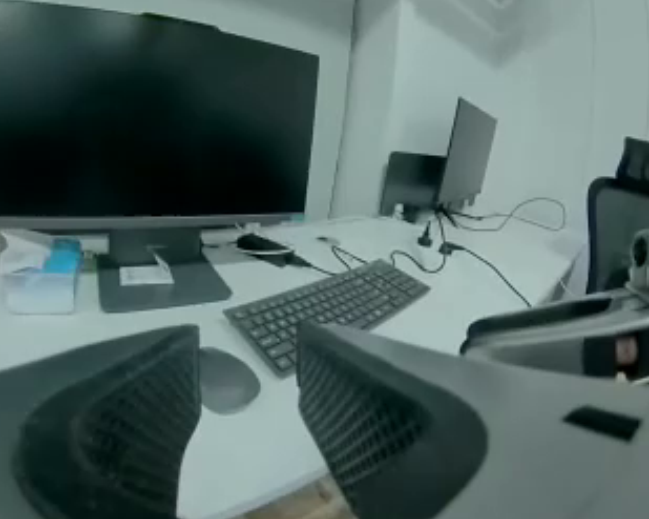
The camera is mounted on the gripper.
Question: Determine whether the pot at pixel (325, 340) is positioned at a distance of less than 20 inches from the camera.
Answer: pot not visible

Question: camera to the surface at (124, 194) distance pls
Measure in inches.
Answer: 15.2 inches

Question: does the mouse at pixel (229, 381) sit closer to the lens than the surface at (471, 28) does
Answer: yes

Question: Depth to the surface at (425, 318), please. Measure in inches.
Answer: 23.2 inches

